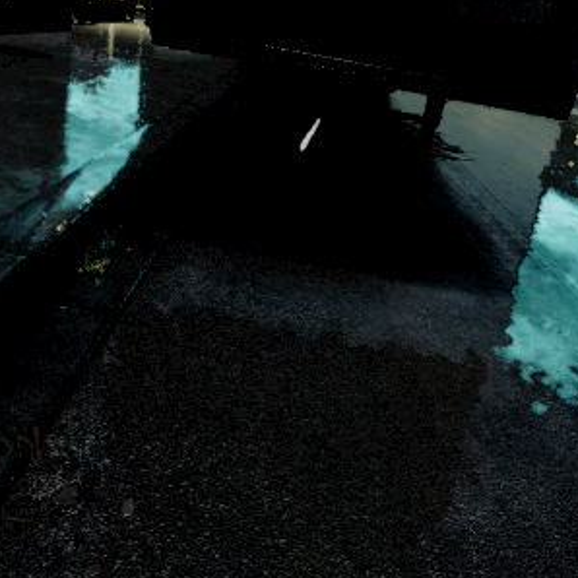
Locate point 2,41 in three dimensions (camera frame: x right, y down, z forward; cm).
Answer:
(-479, -418, 1012)

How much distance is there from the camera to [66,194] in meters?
3.63

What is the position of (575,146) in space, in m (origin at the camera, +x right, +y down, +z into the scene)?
(5.96, -3.01, 12.69)

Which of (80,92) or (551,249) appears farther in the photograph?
(80,92)

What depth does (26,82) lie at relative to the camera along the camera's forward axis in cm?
697

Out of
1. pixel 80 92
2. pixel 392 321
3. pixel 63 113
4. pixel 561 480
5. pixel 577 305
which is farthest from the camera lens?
pixel 80 92

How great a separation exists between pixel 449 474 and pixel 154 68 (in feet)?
31.2

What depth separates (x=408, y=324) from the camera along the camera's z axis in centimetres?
352

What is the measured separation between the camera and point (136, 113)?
21.0 ft

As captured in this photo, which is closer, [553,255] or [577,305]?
[577,305]

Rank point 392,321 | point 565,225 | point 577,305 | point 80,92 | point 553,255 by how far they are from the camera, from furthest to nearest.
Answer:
point 80,92 → point 565,225 → point 553,255 → point 577,305 → point 392,321

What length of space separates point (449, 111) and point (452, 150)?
19.6 ft

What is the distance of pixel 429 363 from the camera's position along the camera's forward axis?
3149mm

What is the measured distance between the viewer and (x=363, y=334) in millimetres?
3312

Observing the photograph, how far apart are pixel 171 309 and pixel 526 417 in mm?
1774

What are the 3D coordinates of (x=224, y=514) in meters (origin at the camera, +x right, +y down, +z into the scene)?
(-0.20, 0.70, 2.02)

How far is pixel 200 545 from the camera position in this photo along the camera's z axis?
1903mm

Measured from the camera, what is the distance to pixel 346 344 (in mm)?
3183

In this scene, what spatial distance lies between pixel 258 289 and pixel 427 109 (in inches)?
173

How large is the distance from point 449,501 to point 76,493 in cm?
126

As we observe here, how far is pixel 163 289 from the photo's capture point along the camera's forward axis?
133 inches

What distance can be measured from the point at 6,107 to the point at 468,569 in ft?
17.8

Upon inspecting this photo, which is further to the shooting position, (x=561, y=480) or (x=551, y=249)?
(x=551, y=249)
